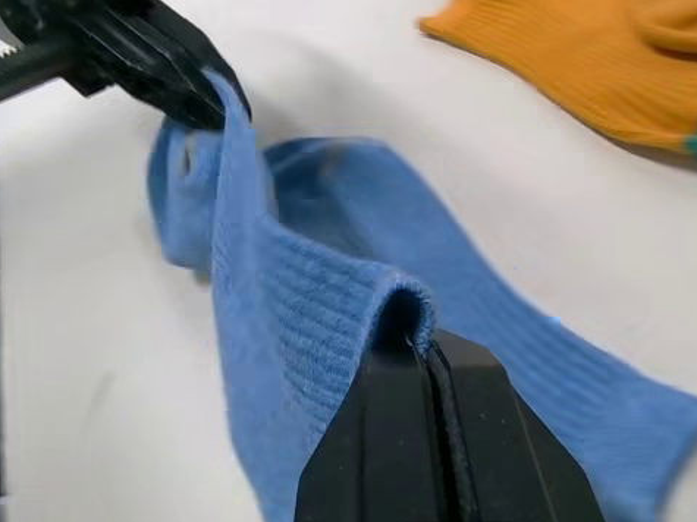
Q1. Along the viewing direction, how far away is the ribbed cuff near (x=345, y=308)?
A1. 3.8 inches

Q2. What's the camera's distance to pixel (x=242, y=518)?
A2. 6.4 inches

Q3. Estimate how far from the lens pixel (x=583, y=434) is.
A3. 5.4 inches

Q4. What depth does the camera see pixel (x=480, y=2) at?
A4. 11.1 inches

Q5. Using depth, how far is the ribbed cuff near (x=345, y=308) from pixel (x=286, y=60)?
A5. 10.1 inches

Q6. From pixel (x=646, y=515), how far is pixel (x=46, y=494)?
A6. 7.4 inches

